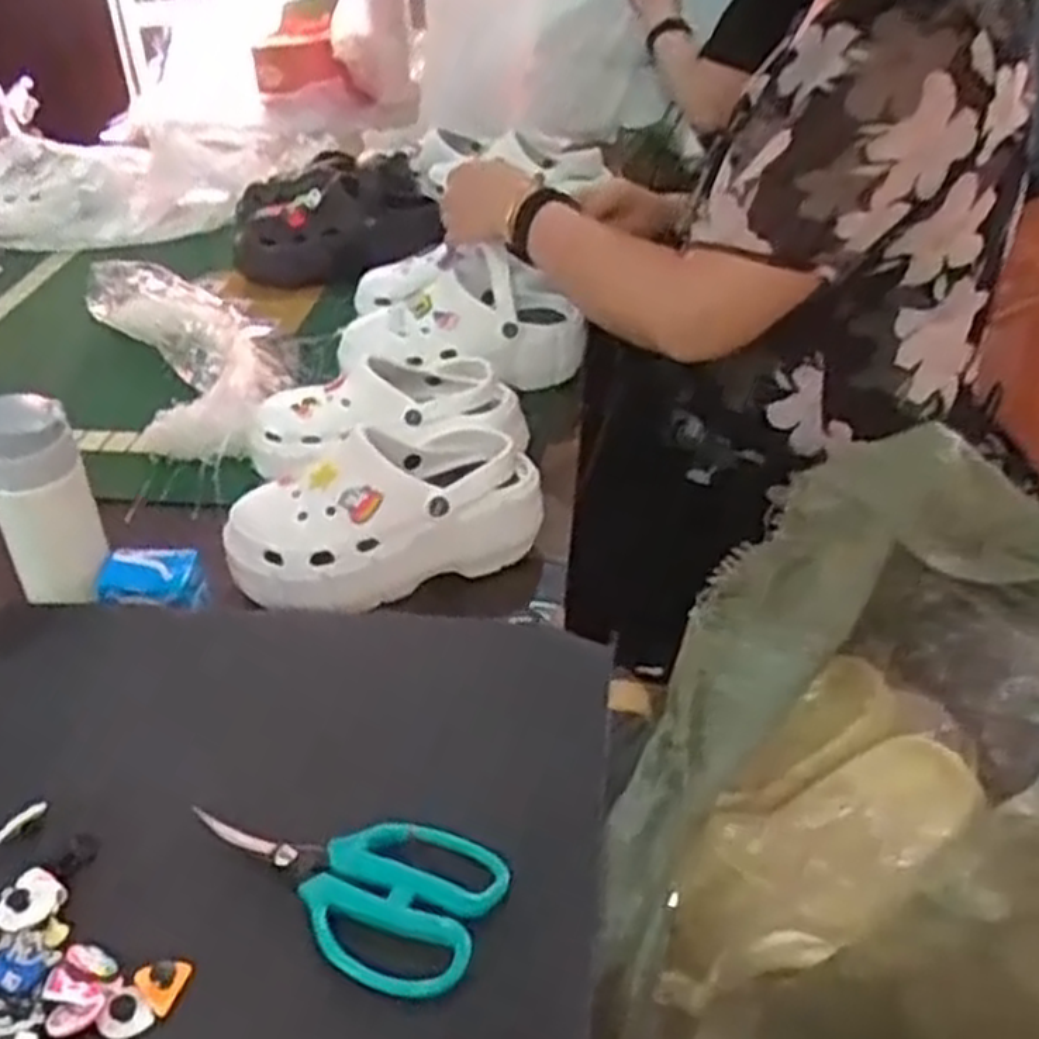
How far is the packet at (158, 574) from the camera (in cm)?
76.3
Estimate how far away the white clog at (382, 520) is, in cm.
87.2
